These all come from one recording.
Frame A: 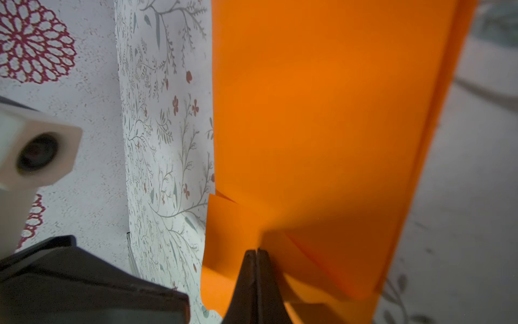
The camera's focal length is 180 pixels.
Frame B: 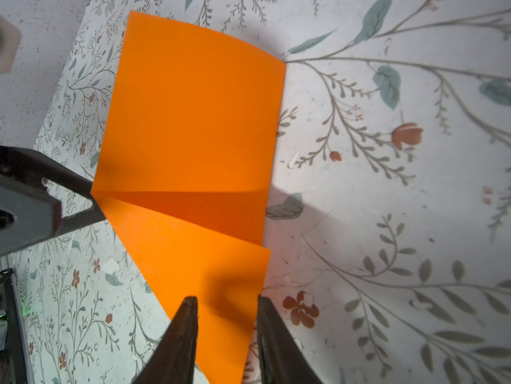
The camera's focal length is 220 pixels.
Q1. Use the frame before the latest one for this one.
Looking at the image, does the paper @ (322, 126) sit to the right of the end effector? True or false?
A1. true

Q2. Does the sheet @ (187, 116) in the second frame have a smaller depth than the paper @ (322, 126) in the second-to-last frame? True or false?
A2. false

